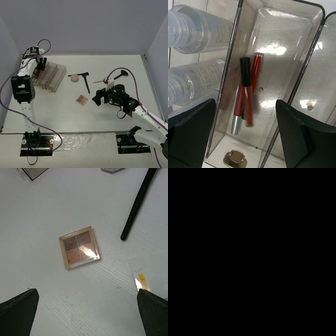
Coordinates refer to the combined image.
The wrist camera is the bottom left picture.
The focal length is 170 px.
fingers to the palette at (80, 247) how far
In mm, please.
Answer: I estimate 174 millimeters.
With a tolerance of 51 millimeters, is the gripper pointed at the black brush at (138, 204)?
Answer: no
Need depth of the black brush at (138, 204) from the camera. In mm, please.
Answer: Estimated at 295 millimeters.
